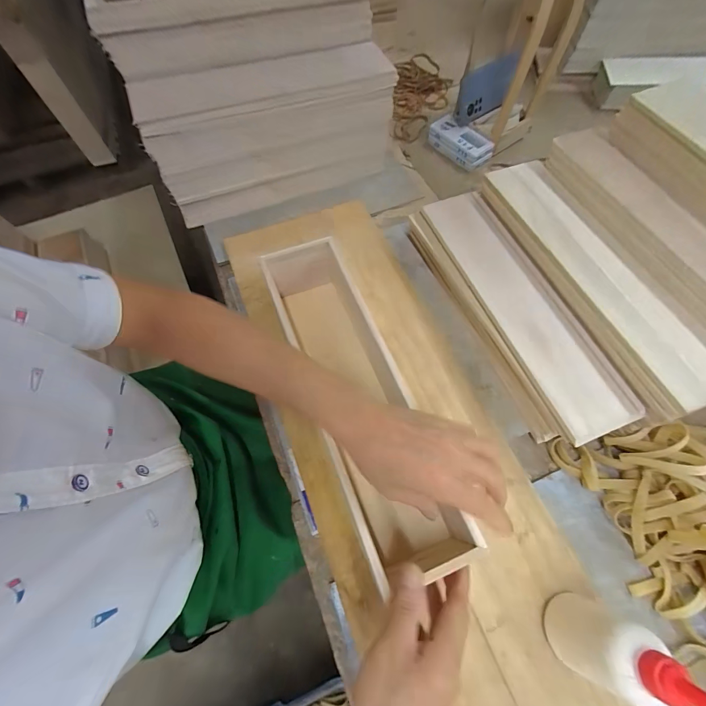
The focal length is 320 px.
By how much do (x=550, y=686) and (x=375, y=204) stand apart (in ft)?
2.22

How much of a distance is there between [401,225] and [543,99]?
17.46 inches

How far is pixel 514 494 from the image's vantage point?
15.08 inches

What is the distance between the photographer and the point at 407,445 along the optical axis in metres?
0.24

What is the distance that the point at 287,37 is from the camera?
467mm

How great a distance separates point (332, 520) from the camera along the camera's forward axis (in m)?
0.37

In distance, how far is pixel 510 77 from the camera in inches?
22.67

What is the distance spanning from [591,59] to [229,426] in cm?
104.4

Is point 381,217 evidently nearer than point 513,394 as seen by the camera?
No

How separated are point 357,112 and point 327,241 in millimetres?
255

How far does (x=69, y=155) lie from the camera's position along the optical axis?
1.50 meters

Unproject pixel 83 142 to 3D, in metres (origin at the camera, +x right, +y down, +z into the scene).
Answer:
(-1.228, -0.956, 1.458)

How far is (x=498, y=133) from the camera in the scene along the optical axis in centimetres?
61.6

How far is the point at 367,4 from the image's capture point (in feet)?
1.57

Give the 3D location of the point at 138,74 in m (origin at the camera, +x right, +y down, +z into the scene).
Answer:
(-0.292, -0.381, 0.437)

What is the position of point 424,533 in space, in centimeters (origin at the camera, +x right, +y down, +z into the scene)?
(7.8, 19.8, 35.2)

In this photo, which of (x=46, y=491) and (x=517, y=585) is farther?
(x=517, y=585)

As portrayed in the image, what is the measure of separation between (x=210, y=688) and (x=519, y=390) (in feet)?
3.66

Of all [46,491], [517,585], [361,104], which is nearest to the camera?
[46,491]

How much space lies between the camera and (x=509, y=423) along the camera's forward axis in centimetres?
41.7

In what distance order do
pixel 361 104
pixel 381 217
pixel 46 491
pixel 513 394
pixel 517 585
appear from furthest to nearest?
pixel 381 217, pixel 361 104, pixel 513 394, pixel 517 585, pixel 46 491

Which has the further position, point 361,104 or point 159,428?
point 361,104

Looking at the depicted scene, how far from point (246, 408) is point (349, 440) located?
282mm
